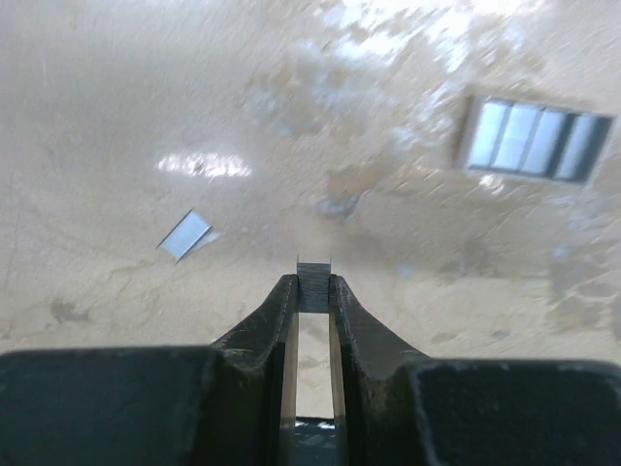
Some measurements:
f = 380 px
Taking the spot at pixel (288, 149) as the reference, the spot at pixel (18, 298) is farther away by 3.8 cm.
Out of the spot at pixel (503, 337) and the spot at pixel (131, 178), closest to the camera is the spot at pixel (131, 178).
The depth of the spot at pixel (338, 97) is 15.8 cm.
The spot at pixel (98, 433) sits 3.0 cm from the camera.
